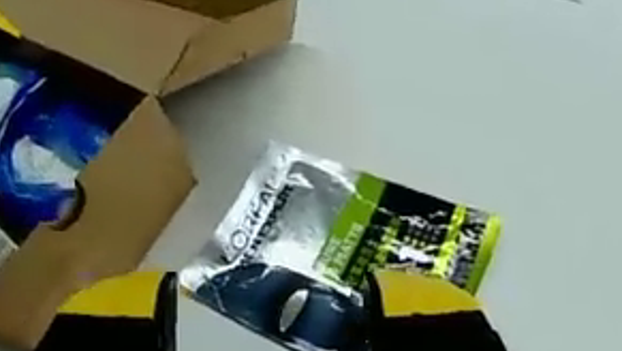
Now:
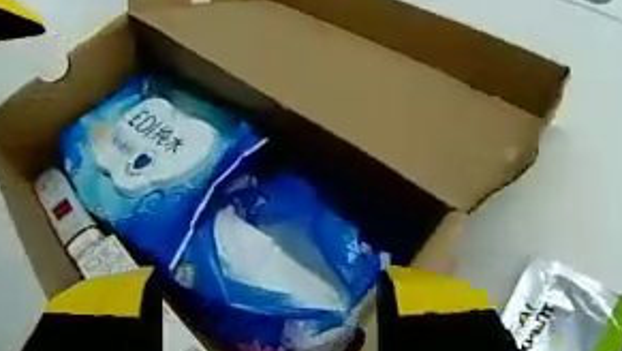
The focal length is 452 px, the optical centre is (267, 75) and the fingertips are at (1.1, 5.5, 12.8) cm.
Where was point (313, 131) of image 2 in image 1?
[69, 63]
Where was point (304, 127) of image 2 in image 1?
[69, 64]
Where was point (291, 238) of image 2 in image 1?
[63, 147]
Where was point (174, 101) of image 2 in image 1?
out of view
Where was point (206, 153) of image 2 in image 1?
[7, 98]
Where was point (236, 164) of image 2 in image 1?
[24, 100]
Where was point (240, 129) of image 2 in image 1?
[28, 76]
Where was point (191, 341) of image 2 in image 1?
out of view
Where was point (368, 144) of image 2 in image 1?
[105, 65]
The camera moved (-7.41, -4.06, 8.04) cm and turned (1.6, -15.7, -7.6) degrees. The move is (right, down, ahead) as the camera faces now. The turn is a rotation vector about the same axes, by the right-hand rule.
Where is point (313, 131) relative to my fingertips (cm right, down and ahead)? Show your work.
Match in image 1: (69, 63)
Lens distortion: too large to triangulate
Depth ≈ 22.1 cm
Right of the camera = (x − centre x) × depth ÷ focal length = (313 − 267) × 22.1 ÷ 452 = 2.2 cm
Down from the camera = (y − centre y) × depth ÷ focal length = (131 − 75) × 22.1 ÷ 452 = 2.7 cm
Offset = (right, down, depth) − fingertips = (2.2, 2.7, 22.1) − (1.1, 5.5, 12.8) = (1.1, -2.8, 9.3) cm
Between the fingers? no
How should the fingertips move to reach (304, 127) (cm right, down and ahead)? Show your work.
Match in image 1: (69, 64)
Lens distortion: too large to triangulate
Depth ≈ 22.5 cm
Right of the camera = (x − centre x) × depth ÷ focal length = (304 − 267) × 22.5 ÷ 452 = 1.8 cm
Down from the camera = (y − centre y) × depth ÷ focal length = (127 − 75) × 22.5 ÷ 452 = 2.6 cm
Offset = (right, down, depth) − fingertips = (1.8, 2.6, 22.5) − (1.1, 5.5, 12.8) = (0.7, -2.9, 9.7) cm
Between the fingers? no
